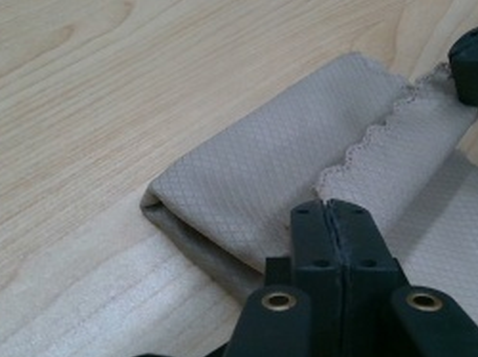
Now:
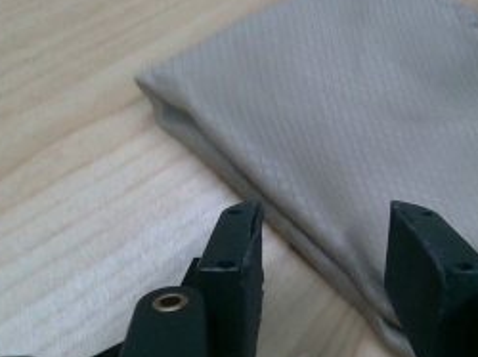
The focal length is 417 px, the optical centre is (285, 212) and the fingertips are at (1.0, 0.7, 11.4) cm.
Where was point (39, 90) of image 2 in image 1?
[65, 221]
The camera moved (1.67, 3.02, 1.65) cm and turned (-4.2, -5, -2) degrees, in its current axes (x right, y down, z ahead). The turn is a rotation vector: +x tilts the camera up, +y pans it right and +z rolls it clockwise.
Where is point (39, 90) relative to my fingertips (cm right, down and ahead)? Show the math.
In image 1: (65, 221)
Lens distortion: small
Corrected for the turn = (65, 221) rotated by (4.2, 5, 2) degrees = (110, 184)
Disparity in y = 184 - 90 = 94 px
Pixels from centre = 184 - 212 = -28 px
Depth = (focal length · move down - pixels from centre · move ahead) / disparity = (417 · 3.02 - (-28) · 1.65) / 94 = (1259.34 - (-46.2)) / 94 = 1305.54 / 94 = 13.9 cm
Right of the camera = (x - centre x) · depth / focal length = (39 - 285) · 13.9 / 417 = -8.2 cm
Down from the camera = (y - centre y) · depth / focal length = (90 - 212) · 13.9 / 417 = -4.1 cm
From the fingertips = (right, down, depth) - fingertips = (-8.2, -4.1, 13.9) - (1.0, 0.7, 11.4) = (-9.2, -4.8, 2.5) cm
If I closed now, would that point be between the fingertips? no
